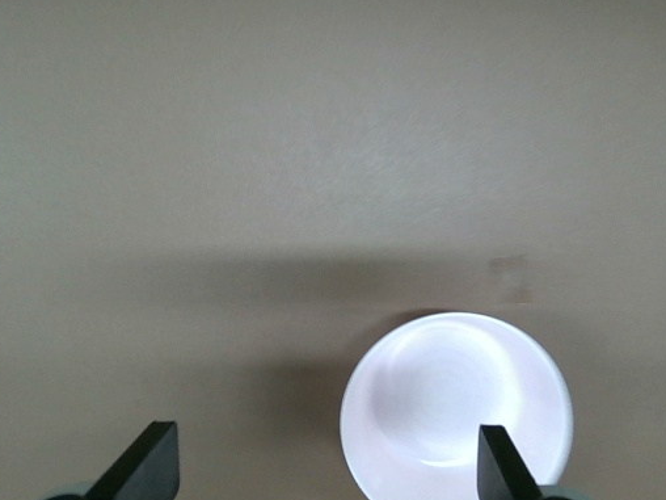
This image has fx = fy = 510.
* **range to the surface at <117, 244>:** 31 centimetres
* **range to the surface at <205, 458>:** 32 centimetres
* **range to the surface at <428, 206>:** 30 centimetres
* **range to the surface at <538, 124>:** 29 centimetres
* **range to the surface at <307, 247>:** 30 centimetres
* **range to the surface at <459, 248>:** 30 centimetres
